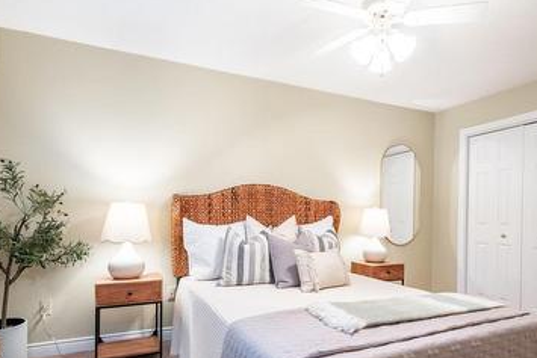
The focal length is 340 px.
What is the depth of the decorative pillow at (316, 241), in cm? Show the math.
Opposite edges: (297, 240), (338, 240)
Actual size ≈ 33.1 cm
Size in the image = 338 − 297 = 41 px
Depth = focal length × actual size / size in the image = 340 × 33.1 / 41 = 274.5 cm
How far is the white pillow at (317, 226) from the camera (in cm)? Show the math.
Opposite edges: (299, 231), (334, 221)
Actual size ≈ 35.1 cm
Size in the image = √((334 − 299)² + (231 − 221)²) = 36 px
Depth = focal length × actual size / size in the image = 340 × 35.1 / 36 = 331.5 cm
